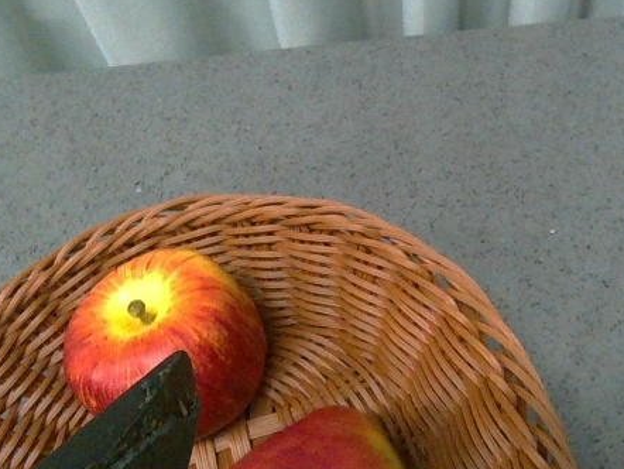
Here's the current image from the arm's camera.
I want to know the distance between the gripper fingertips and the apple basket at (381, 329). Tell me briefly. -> Around 13.9 centimetres to the apple basket at (381, 329).
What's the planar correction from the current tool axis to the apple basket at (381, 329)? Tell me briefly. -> It's 0.2 centimetres to the left and 8.4 centimetres down.
